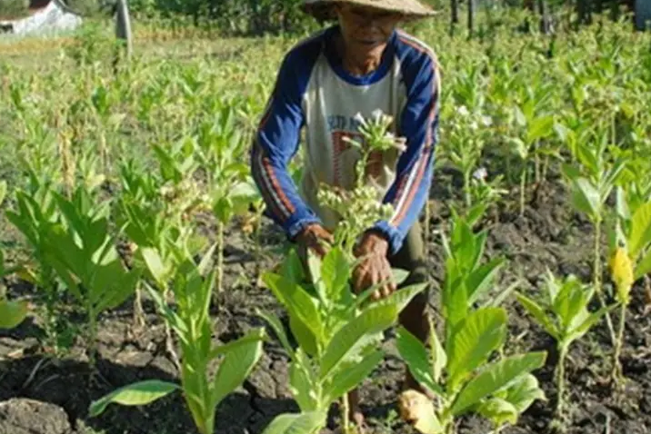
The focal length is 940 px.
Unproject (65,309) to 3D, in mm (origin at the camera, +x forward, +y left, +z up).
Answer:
(3773, 1042, -371)

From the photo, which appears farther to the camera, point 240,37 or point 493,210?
point 240,37

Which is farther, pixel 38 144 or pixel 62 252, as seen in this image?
pixel 38 144

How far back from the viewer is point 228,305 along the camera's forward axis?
390 cm

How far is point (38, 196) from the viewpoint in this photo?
3.26 meters

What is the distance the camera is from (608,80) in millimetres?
6949

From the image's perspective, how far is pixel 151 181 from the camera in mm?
3588

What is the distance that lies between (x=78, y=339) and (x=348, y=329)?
1.58m

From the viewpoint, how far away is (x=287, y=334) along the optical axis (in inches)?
143

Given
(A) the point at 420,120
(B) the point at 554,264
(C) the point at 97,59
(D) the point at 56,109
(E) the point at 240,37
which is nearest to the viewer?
(A) the point at 420,120

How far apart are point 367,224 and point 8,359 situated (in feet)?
5.41

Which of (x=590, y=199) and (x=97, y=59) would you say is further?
(x=97, y=59)

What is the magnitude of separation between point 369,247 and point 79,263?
0.99 m

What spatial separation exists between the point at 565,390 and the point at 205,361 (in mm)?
1370

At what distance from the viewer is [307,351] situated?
240cm

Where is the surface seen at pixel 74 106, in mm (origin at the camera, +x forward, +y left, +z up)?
(6550, 1755, 771)

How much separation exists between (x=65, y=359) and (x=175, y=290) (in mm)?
1013

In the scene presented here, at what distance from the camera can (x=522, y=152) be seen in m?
5.04

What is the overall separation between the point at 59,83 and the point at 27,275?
203 inches

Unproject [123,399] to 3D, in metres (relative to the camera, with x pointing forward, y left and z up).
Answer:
(2.32, 0.50, -0.45)

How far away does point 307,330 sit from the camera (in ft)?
7.66

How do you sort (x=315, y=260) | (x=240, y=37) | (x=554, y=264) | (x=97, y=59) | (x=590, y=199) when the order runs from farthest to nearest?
1. (x=240, y=37)
2. (x=97, y=59)
3. (x=554, y=264)
4. (x=590, y=199)
5. (x=315, y=260)

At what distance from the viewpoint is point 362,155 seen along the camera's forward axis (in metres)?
2.94
